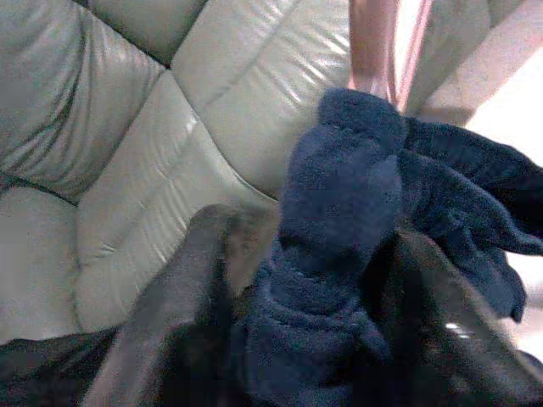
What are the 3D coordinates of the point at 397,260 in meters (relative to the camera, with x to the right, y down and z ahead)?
(0.026, 0.012, 0.074)

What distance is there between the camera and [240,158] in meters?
0.603

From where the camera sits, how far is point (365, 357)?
7.4 centimetres

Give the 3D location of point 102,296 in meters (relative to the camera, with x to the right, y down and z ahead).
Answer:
(-0.367, 0.196, 0.740)

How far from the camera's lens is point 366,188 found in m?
0.069

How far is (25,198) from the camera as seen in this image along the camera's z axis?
0.937 metres

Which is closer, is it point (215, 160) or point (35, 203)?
point (215, 160)

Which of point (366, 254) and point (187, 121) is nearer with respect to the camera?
point (366, 254)

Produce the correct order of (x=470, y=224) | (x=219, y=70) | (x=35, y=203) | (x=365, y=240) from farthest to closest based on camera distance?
(x=35, y=203)
(x=219, y=70)
(x=470, y=224)
(x=365, y=240)

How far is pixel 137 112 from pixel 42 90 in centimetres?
21.4

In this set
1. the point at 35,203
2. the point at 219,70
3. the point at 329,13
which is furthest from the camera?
the point at 35,203

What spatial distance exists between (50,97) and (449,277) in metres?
0.996

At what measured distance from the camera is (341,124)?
0.240 feet

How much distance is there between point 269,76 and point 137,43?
474mm

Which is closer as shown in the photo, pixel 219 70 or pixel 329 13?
pixel 329 13

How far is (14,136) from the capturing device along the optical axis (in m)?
0.858

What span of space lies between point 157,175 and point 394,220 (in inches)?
29.42

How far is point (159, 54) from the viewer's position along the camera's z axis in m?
0.892

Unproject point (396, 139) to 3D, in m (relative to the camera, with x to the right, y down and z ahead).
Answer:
(0.027, -0.014, 0.075)

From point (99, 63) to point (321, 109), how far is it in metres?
0.942

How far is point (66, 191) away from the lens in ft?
3.231

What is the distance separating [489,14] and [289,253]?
80.7 centimetres

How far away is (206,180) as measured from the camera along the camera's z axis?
63.2cm
